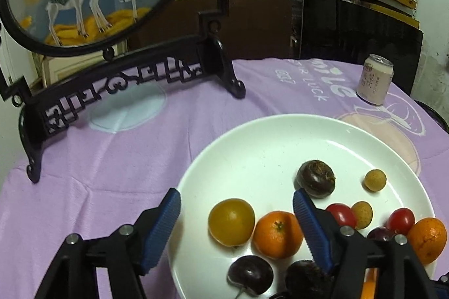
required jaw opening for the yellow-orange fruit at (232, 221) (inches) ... 1.3
